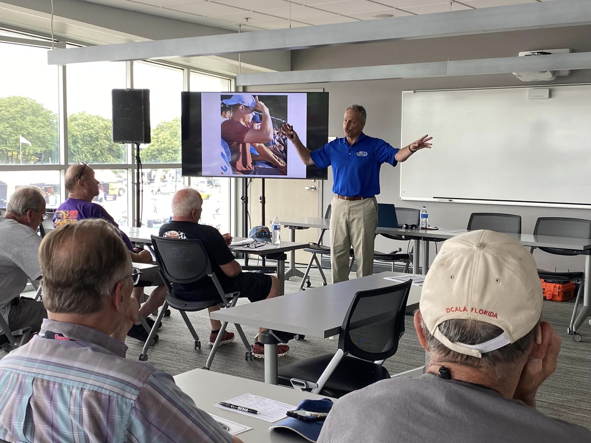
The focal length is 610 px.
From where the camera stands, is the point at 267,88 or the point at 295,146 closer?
the point at 295,146

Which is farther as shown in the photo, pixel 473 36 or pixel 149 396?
pixel 473 36

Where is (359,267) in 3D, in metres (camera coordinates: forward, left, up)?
(5.47, -0.57, -0.41)

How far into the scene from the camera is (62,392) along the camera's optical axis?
1.26 m

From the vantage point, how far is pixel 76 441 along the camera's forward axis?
49.6 inches

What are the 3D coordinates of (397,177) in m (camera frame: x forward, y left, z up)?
(8.53, -1.42, 0.61)

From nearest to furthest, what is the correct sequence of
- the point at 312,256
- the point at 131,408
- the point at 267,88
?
the point at 131,408 → the point at 312,256 → the point at 267,88

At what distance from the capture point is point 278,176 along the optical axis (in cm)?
688

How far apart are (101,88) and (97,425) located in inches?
259

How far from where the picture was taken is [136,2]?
6.33 m

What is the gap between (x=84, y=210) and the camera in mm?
4578

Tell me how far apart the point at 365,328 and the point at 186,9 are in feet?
16.7

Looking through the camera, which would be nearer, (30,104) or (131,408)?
(131,408)

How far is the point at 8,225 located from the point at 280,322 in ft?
6.17

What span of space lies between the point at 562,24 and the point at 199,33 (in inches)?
209

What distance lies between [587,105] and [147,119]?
16.6ft

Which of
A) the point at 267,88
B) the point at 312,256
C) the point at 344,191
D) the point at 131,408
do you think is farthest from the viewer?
the point at 267,88

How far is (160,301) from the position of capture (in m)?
5.09

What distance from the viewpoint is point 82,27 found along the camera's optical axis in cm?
627

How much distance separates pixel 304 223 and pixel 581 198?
3.33m

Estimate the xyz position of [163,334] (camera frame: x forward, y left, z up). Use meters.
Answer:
(5.26, 1.14, -0.98)

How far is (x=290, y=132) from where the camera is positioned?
536cm

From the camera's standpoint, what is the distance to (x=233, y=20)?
729 centimetres
